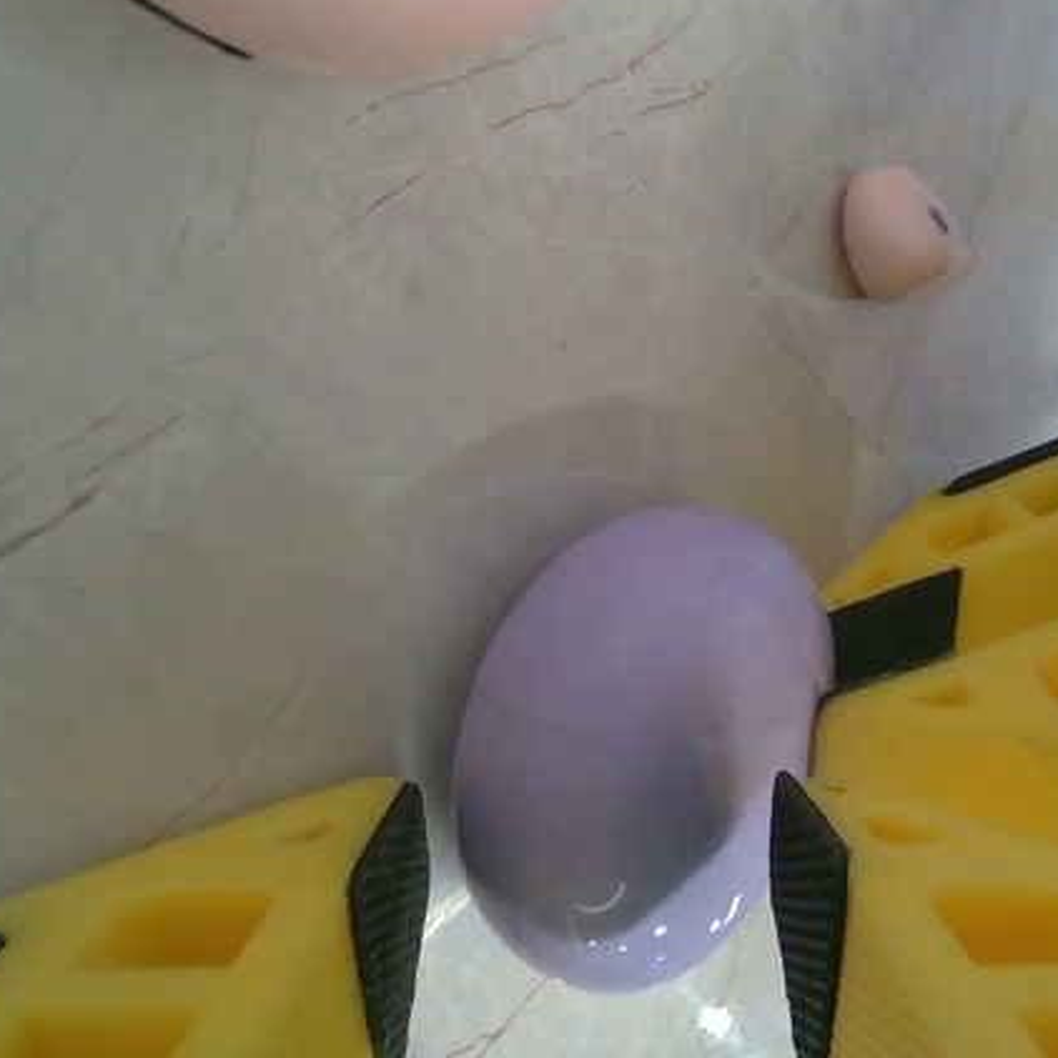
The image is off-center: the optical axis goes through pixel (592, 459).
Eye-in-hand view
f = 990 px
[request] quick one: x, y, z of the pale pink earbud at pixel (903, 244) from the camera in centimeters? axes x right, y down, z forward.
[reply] (3.8, -2.7, 12.1)
